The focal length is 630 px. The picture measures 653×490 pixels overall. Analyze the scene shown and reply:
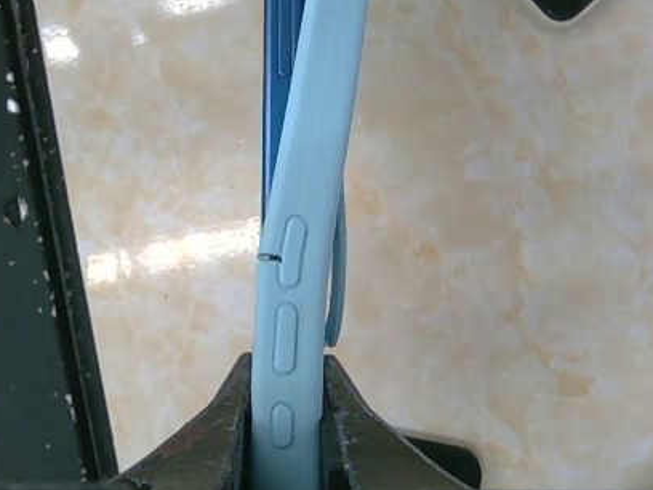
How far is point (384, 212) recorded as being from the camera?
37.0 centimetres

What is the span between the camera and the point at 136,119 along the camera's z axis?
1.259ft

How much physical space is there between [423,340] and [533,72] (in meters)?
0.166

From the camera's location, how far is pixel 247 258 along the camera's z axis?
1.231 ft

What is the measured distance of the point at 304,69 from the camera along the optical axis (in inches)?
4.34

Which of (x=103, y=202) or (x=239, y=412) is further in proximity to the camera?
(x=103, y=202)

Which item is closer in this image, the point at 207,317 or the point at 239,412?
the point at 239,412

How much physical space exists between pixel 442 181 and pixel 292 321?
0.280 metres

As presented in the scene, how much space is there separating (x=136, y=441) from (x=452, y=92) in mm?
282

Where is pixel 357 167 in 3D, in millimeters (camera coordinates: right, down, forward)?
(18, -45, 372)

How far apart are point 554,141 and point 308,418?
0.309 meters

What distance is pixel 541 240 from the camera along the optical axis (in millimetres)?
363

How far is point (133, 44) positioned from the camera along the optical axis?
38.6cm

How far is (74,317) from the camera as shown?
38.3cm

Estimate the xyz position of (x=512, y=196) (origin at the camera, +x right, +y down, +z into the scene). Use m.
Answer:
(0.107, -0.028, 0.365)

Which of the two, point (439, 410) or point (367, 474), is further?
point (439, 410)

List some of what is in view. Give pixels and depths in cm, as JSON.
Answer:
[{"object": "bright glint", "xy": [175, 250], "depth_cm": 37.9}, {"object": "light blue rubbery phone case", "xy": [298, 295], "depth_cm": 10.3}]

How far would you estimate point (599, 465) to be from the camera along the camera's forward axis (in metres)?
0.355
